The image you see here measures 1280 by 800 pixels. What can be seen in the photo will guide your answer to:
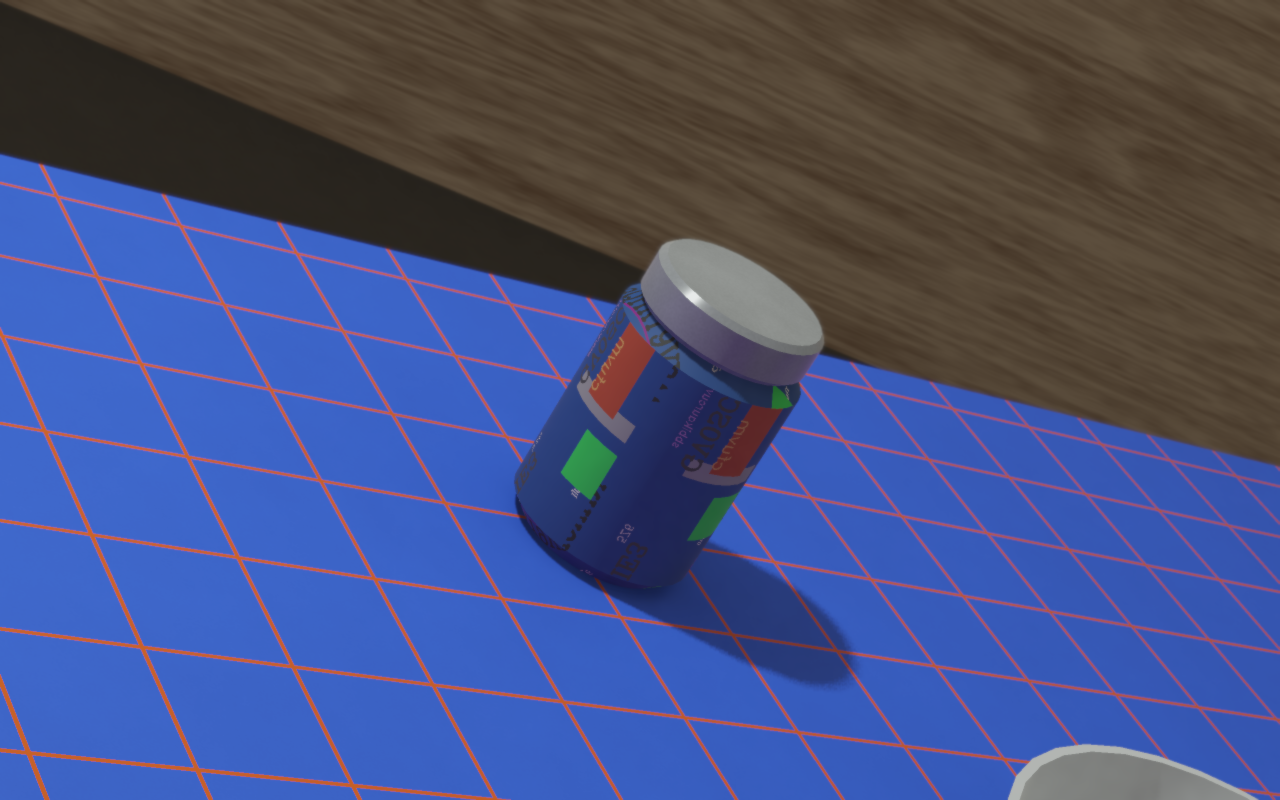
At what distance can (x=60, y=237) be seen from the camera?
856mm

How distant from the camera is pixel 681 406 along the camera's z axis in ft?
2.684

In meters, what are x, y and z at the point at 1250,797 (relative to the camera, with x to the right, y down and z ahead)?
(0.180, 0.117, 0.829)

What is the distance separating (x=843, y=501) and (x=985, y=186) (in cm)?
278.6

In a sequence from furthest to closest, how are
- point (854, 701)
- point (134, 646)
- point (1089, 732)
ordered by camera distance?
point (1089, 732) → point (854, 701) → point (134, 646)

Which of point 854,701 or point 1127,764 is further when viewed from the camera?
point 854,701

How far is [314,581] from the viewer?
0.766 m

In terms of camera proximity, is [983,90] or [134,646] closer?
[134,646]

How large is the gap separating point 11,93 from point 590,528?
2.472 m

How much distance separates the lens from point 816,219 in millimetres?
3717

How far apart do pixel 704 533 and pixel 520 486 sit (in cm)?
5.8

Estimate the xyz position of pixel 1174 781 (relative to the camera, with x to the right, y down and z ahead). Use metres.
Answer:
(0.156, 0.112, 0.821)

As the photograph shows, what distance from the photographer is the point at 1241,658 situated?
1061 mm

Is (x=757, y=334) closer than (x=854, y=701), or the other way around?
(x=757, y=334)

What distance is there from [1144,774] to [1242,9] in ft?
9.768

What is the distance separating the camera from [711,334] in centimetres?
81.1

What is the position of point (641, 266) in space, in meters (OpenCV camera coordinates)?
(0.002, -0.176, 3.710)

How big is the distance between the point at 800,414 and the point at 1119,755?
0.261 m

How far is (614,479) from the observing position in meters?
0.830

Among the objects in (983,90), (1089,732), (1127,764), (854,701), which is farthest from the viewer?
(983,90)

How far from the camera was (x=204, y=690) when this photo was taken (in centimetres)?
69.6

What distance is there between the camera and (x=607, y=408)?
0.828 m

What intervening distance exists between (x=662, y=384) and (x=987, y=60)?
2.885 meters
